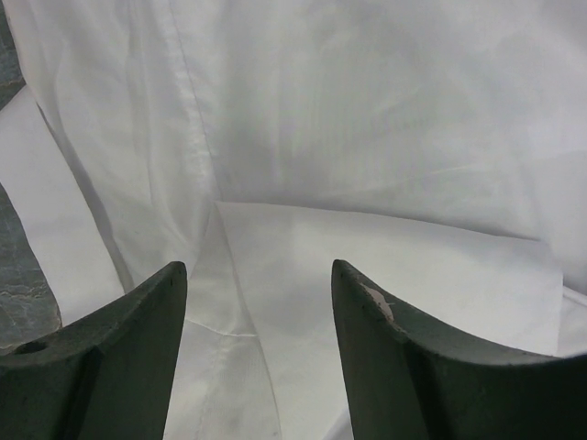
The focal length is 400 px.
From the look of it, point (128, 133) is 209 mm from the camera.
The photo places point (86, 93) at a depth of 202 mm.
Between point (520, 294) and point (95, 134), the one lying at greater depth is point (520, 294).
The distance between the lens and point (434, 127) is 222 mm.
Measured from the camera, point (38, 357) is 61 mm away.
